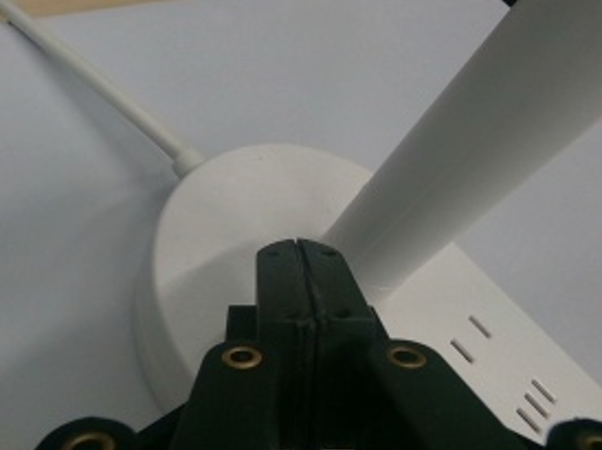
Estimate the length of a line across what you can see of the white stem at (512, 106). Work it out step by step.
Physical size ≈ 2.1 cm
Edges: (472, 57), (553, 155)
Size in pixels = sqrt((553 - 472)^2 + (155 - 57)^2) = 127 px
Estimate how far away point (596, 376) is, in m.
0.191
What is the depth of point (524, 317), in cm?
14.7
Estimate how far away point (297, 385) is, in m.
0.076
